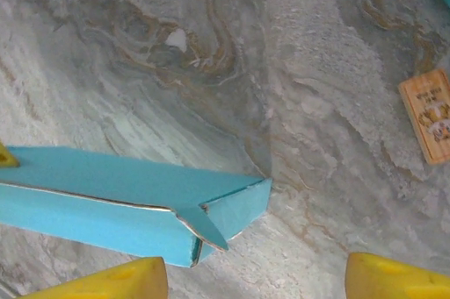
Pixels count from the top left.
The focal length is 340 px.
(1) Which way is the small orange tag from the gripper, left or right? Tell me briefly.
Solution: Easy: right.
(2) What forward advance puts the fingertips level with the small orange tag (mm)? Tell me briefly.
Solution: 144 mm forward.
